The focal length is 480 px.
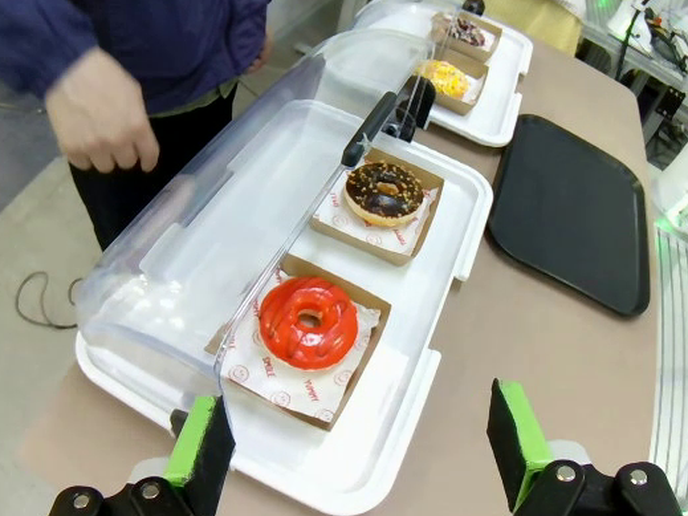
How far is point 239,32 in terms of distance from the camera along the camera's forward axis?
619 mm

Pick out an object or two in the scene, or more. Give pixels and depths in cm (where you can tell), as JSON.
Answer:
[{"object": "white tray", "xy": [397, 414], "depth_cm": 40.9}, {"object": "clear lid", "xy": [229, 195]}, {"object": "table", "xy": [521, 341], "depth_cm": 50.7}, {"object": "chocolate donut", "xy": [385, 190], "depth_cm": 56.1}, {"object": "red donut", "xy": [308, 320], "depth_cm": 44.8}, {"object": "black tray", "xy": [572, 215], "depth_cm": 64.9}]

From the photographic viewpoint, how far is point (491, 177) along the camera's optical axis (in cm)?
65.9

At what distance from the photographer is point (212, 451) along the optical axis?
0.116 m

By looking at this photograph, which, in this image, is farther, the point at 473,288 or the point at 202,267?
the point at 473,288

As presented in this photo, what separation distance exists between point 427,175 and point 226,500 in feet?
1.416

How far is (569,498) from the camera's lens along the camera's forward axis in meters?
0.083

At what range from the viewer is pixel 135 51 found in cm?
53.0

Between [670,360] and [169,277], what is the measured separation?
2.645 feet

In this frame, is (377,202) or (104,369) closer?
(104,369)

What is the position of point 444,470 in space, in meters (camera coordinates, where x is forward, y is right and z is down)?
(0.408, 0.094, 0.195)

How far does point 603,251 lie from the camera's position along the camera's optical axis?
2.039 ft

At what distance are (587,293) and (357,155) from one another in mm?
394

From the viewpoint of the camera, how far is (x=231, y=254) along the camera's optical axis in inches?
19.69

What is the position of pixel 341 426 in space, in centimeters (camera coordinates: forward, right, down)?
(41.1, -0.1, 15.0)

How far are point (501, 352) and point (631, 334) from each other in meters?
0.211

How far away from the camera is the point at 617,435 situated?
45.6 centimetres
